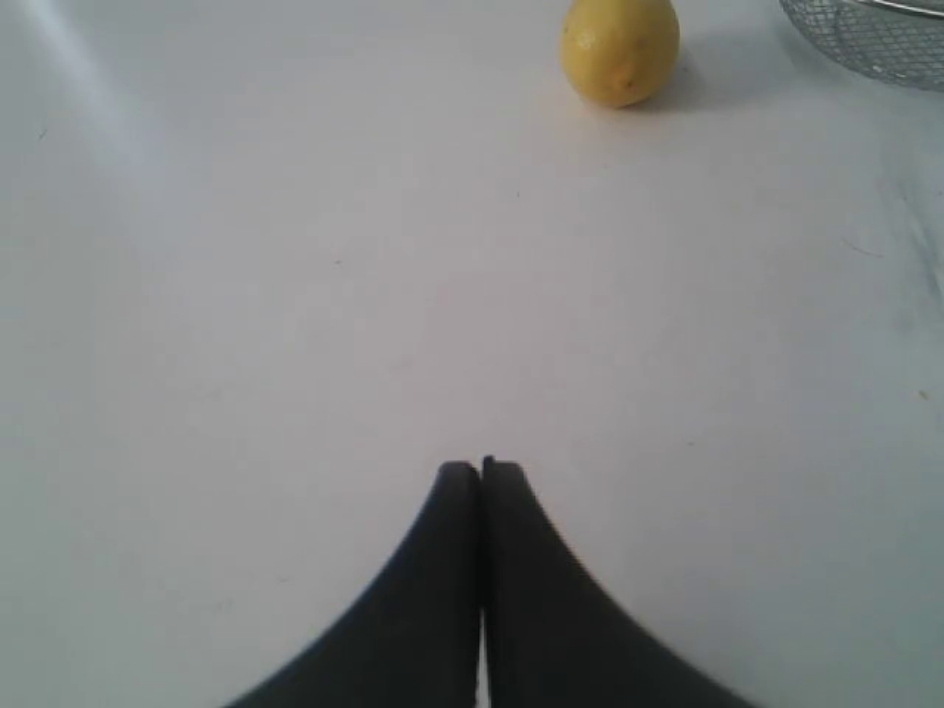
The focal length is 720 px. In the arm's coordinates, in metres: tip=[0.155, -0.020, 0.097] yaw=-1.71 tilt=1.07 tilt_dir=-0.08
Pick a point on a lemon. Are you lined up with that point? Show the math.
Lemon: pixel (617, 43)
Spot straight below the gripper: (515, 686)
Offset right in the picture ≈ 0.057 m
Offset up in the picture ≈ 0.247 m
Picture right, in the arm's axes = (cos(yaw), sin(yaw)) = (cos(-1.71), sin(-1.71)) = (-0.139, -0.990)
Picture up, in the arm's axes = (-sin(yaw), cos(yaw)) = (0.990, -0.139)
Move = offset right × picture right + offset up × picture up = 0.057 × (-0.139, -0.990) + 0.247 × (0.990, -0.139) = (0.237, -0.091) m
New position = tip + move = (0.155, -0.020) + (0.237, -0.091) = (0.392, -0.111) m
Length of the move = √(0.237² + (-0.091)²) = 0.254 m
Lined up (within 0.02 m)? 0.254 ≥ 0.02, so no
